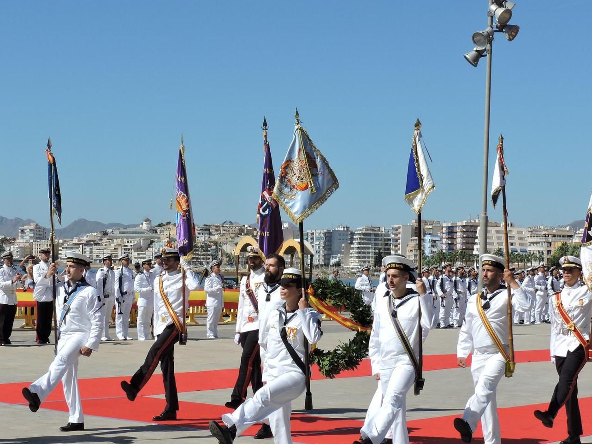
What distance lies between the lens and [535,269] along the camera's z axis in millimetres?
39102

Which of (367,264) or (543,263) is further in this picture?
(543,263)

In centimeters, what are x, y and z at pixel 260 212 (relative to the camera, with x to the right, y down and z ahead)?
(-50, -13, 1371)

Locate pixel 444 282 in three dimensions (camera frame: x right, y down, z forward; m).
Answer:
(5.03, 2.05, 33.28)

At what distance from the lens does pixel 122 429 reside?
1082 centimetres

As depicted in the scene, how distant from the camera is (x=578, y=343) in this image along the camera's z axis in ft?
34.9

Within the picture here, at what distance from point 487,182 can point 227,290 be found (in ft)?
52.4

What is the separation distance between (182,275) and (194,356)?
7884mm

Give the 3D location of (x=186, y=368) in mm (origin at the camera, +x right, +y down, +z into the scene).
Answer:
(-1975, 2657, 17579)

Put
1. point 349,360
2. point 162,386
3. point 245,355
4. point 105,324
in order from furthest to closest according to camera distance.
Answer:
point 105,324
point 162,386
point 245,355
point 349,360

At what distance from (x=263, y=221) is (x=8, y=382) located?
4757mm

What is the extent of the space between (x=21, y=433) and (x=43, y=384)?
563 mm

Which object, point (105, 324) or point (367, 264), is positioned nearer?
point (105, 324)

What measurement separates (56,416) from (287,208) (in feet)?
12.9

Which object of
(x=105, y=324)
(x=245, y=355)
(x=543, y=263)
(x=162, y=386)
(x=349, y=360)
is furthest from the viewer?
(x=543, y=263)

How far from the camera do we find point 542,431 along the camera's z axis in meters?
11.3

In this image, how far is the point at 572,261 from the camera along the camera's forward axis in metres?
10.9

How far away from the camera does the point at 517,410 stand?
12.9 m

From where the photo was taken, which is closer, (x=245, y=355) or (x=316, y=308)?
(x=316, y=308)

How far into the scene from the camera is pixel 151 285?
25.6 metres

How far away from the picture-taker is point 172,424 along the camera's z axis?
36.9 ft

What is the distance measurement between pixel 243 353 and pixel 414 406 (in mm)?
2637

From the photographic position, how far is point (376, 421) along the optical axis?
329 inches
